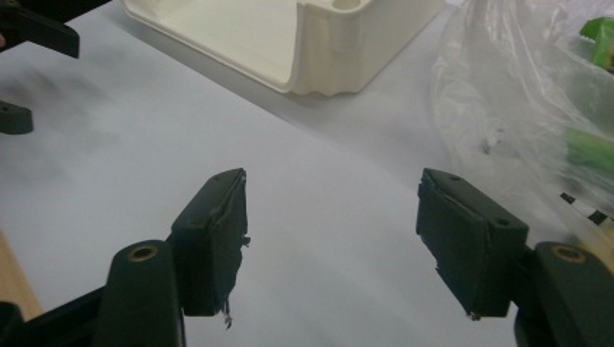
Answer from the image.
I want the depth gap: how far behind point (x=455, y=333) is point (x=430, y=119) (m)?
0.075

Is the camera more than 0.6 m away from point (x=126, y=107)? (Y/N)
N.

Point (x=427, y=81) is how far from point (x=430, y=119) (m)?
0.039

